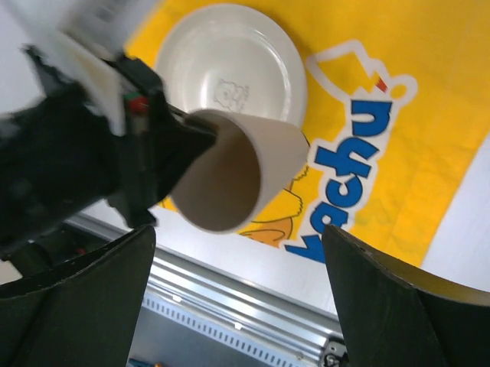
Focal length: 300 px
I need to move sideways to line up with the cup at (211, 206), and the move is 0.023 m left.
The forward distance from the fingertips along the gripper's axis to the cup is 0.061 m.
